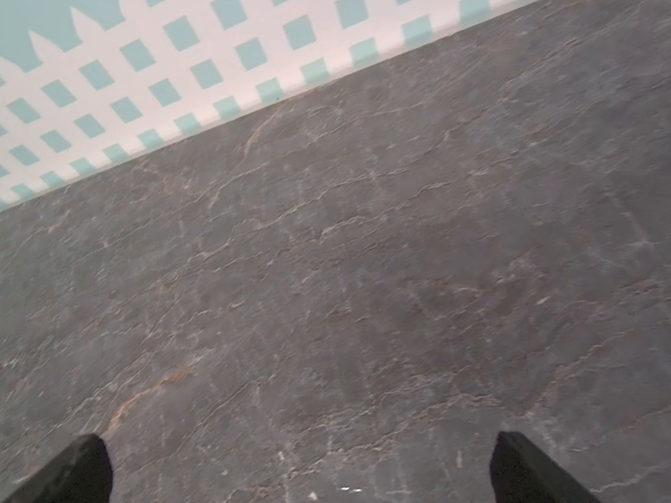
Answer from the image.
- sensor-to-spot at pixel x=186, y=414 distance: 11.7 inches.
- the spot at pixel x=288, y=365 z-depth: 11.4 inches.
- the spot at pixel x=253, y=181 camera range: 15.6 inches.
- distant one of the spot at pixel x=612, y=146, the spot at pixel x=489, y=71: The spot at pixel x=489, y=71.
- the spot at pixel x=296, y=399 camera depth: 10.9 inches.
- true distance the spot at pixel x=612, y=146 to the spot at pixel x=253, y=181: 11.4 inches.
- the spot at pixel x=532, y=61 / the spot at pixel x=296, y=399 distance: 12.7 inches.
